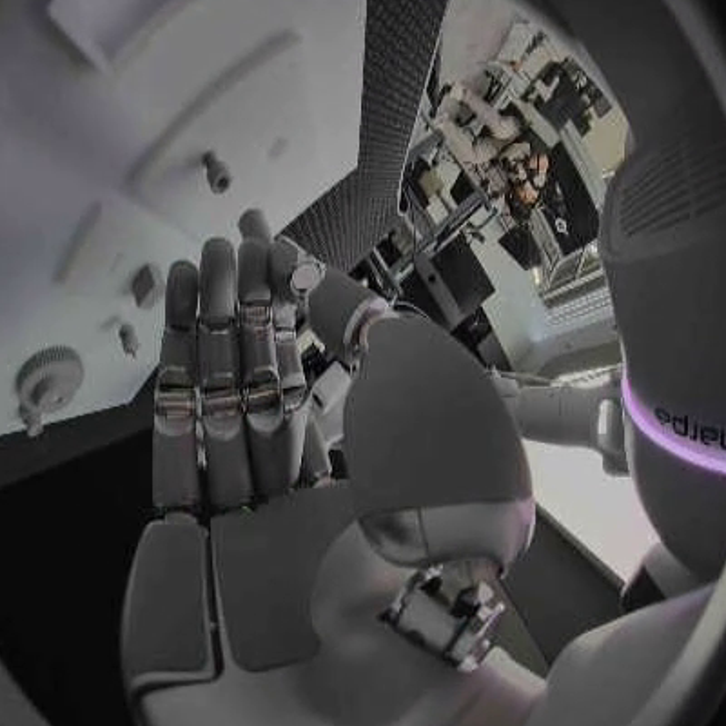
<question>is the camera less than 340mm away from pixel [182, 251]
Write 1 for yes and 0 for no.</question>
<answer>1</answer>
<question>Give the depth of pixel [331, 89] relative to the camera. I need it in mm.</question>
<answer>I'd estimate 122mm.</answer>
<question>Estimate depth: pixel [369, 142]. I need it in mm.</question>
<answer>The camera is 212mm from pixel [369, 142].</answer>
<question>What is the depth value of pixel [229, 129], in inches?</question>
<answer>Estimated at 3.7in.</answer>
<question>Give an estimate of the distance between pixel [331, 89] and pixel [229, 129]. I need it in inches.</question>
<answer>The distance is about 2.9in.</answer>
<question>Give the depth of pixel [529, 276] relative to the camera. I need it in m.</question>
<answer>Estimated at 3.170m.</answer>
